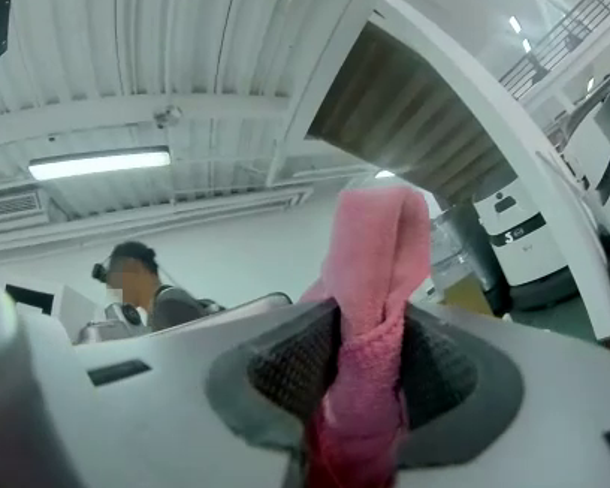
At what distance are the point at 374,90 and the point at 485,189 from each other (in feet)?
4.38

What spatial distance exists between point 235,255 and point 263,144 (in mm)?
1408

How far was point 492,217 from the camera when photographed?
131.9 cm

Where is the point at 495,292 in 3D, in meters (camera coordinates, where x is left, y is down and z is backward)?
(-1.593, 0.515, -1.544)

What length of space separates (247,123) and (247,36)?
0.88m

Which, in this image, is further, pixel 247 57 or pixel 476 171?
pixel 476 171

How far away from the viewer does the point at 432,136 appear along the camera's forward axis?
6.392 feet

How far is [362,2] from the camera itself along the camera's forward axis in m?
0.89

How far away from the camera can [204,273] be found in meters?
2.76

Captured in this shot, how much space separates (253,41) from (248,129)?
3.033ft

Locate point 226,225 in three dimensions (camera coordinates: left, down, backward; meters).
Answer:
(1.040, -0.223, -3.040)

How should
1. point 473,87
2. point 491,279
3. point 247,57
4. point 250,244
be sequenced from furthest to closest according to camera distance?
point 250,244, point 491,279, point 247,57, point 473,87

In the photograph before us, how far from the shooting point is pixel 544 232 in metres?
0.98

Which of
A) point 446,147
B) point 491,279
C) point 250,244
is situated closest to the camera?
point 491,279

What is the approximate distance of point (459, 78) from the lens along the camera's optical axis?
27.92 inches

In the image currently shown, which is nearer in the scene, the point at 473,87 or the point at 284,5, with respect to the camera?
the point at 473,87

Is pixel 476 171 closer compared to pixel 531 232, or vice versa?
pixel 531 232

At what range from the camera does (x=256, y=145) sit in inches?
93.89

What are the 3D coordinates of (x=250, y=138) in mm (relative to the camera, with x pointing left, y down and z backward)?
(615, -1075, -2243)

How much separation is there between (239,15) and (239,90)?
2.156 ft

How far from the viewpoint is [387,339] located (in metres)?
0.10

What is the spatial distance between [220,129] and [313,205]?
6.228 feet

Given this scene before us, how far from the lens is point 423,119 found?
1804mm
